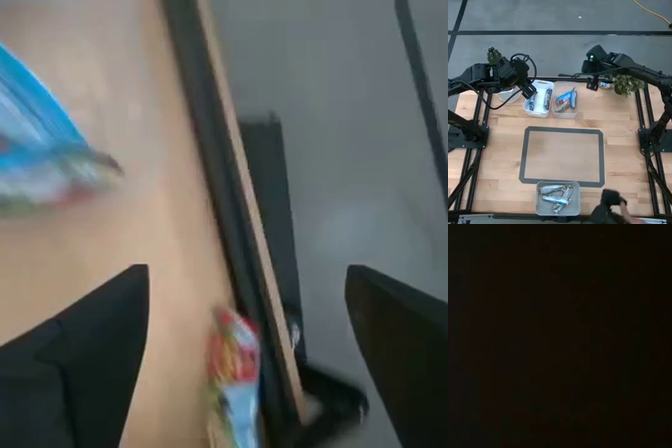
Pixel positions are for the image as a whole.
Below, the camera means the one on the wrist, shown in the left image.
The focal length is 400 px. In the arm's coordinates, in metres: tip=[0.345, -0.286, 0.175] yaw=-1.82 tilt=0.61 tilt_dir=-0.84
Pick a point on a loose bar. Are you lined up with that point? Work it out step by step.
Loose bar: pixel (233, 372)
Where the gripper would land, going straight down: (126, 282)
Error right in the image ≈ 0.070 m
Error up in the image ≈ -0.062 m
Image right, in the arm's axes = (cos(yaw), sin(yaw)) = (cos(-1.82), sin(-1.82)) = (-0.247, -0.969)
Image up, in the arm's axes = (-sin(yaw), cos(yaw)) = (0.969, -0.247)
Move = error right × image right + error up × image up = 0.070 × (-0.247, -0.969) + (-0.062) × (0.969, -0.247) = (-0.077, -0.053) m
Goal = tip + move = (0.345, -0.286) + (-0.077, -0.053) = (0.268, -0.339) m
Distance to move = √((-0.077)² + (-0.053)²) = 0.093 m
Lined up (within 0.02 m)? 0.093 ≥ 0.02, so no
